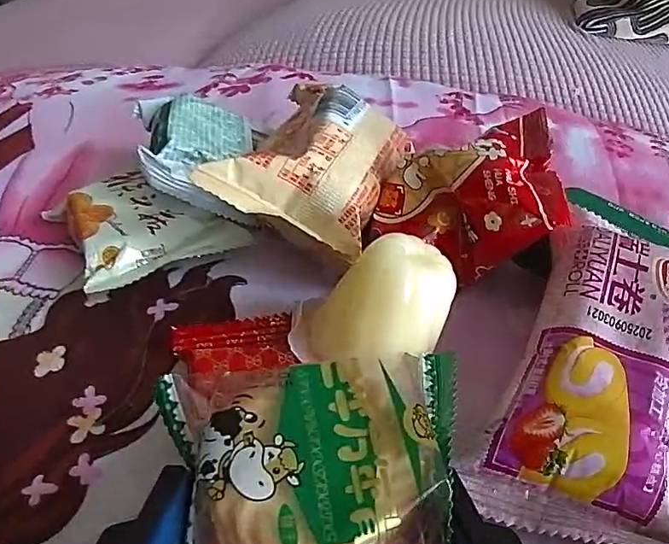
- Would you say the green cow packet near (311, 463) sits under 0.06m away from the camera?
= No.
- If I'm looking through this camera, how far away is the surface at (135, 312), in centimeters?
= 17.5
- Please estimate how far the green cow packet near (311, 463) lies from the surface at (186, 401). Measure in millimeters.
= 36
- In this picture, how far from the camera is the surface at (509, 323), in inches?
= 6.7
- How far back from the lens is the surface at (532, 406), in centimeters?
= 11.8
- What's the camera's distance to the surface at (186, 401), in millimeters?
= 117
